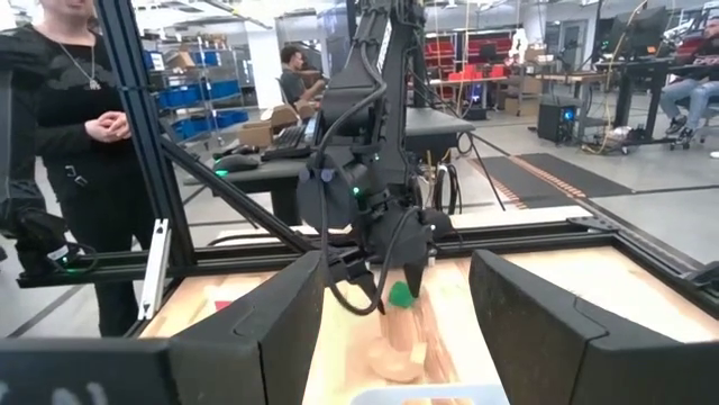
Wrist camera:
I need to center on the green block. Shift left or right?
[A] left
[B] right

B

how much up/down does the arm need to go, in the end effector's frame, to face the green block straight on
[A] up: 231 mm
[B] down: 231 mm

B

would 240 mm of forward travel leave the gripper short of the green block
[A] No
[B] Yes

B

